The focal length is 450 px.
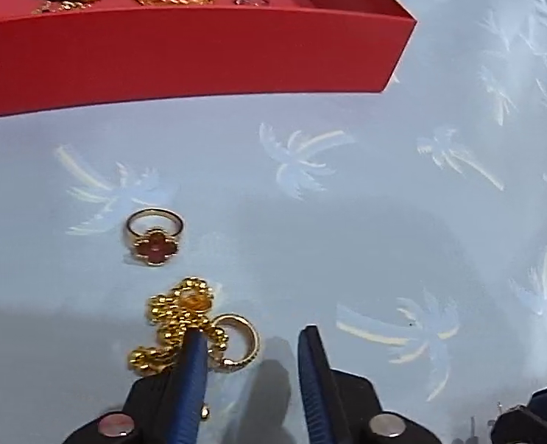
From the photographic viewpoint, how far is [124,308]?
13.5 cm

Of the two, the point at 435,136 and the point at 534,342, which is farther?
the point at 435,136

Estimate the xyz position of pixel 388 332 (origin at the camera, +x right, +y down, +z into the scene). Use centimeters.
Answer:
(4.1, 3.9, 15.3)

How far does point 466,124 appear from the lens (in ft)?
0.828

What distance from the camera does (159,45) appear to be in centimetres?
17.6

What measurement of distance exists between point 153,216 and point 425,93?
0.615 feet

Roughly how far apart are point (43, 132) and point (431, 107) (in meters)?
0.210

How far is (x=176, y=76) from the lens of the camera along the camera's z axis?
0.193 m

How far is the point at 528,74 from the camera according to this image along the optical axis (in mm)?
333

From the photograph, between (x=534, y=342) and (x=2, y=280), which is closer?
(x=2, y=280)

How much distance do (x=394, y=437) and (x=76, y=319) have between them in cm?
10.0

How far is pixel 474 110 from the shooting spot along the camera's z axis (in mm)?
265

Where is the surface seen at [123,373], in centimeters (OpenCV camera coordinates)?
(-4.4, 4.5, 12.2)

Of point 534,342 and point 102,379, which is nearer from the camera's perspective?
point 102,379

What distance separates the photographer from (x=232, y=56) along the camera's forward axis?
0.194m

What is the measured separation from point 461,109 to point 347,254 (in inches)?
6.01

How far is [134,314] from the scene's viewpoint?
135 millimetres

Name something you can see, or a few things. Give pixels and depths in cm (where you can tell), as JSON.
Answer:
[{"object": "ring", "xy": [154, 237]}, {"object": "tray", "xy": [162, 68], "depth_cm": 18.6}, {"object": "chain", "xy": [177, 325]}]
